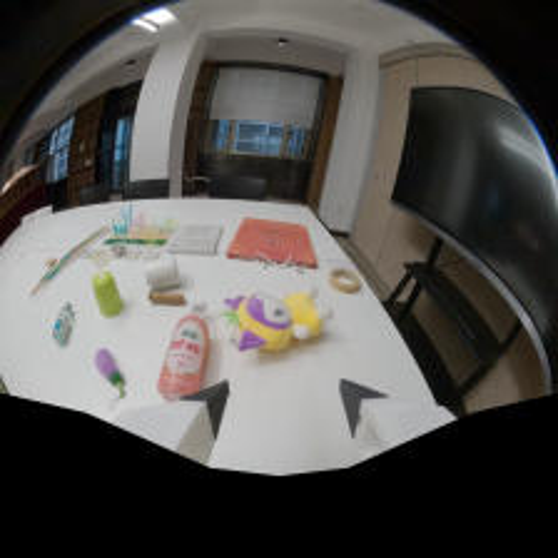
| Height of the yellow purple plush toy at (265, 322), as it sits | 4 inches |
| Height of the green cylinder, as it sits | 4 inches |
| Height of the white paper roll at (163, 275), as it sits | 3 inches |
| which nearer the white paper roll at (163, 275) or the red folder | the white paper roll |
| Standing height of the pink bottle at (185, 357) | 3 inches |
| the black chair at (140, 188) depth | 56 inches |
